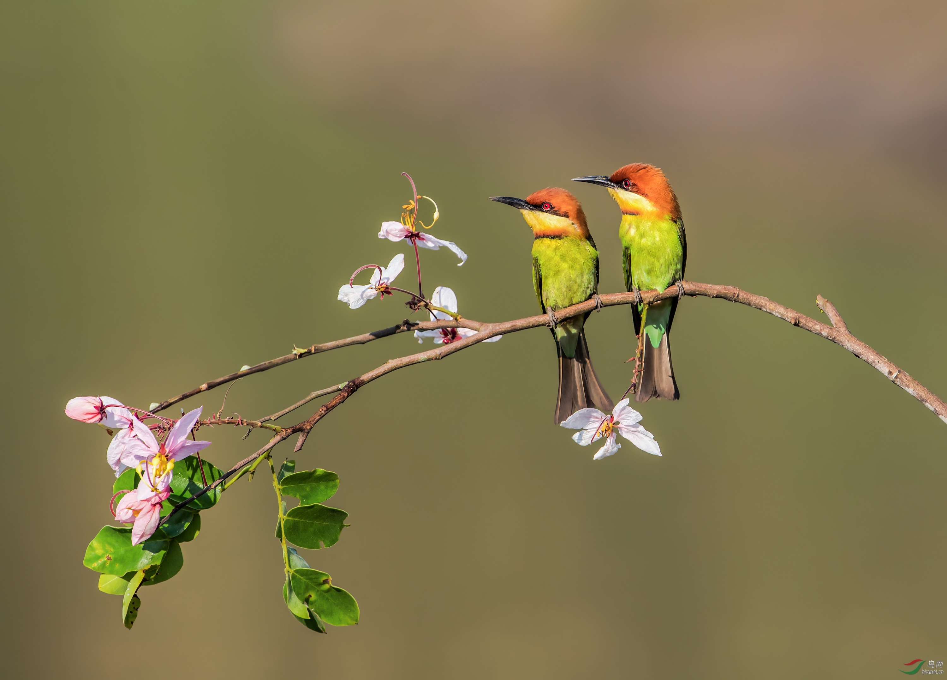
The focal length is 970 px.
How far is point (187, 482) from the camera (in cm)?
54.8
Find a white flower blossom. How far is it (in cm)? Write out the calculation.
Location: (610, 428)
Edges: (560, 423), (653, 436)
Span in the image = sqrt((653 - 560)^2 + (436 - 423)^2) = 94 px
True span ≈ 6.3 cm
Depth = focal length * true span / span in the image = 970 * 6.3 / 94 = 65.0 cm
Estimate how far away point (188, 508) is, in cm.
53.3
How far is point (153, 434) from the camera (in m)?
0.521
